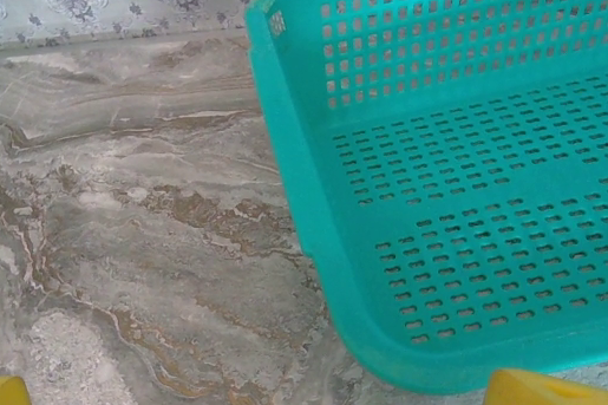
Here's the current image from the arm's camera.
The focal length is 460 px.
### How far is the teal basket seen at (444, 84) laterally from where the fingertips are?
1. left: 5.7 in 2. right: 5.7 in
2.

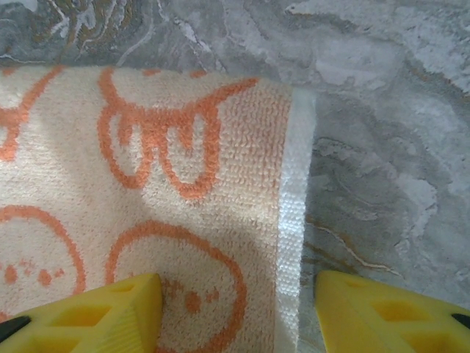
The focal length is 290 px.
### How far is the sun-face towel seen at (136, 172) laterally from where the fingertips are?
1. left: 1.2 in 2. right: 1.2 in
1.

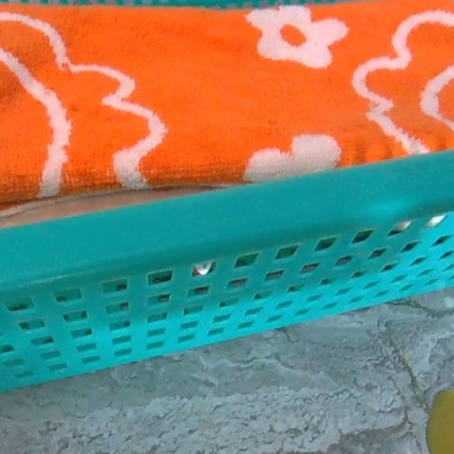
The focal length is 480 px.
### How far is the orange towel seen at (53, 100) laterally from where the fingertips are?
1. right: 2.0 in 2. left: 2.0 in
2.

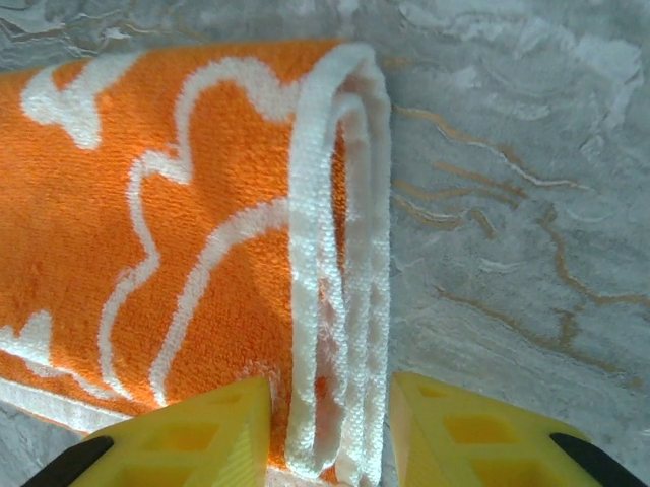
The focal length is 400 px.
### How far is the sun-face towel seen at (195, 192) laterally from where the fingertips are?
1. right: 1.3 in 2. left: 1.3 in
2.

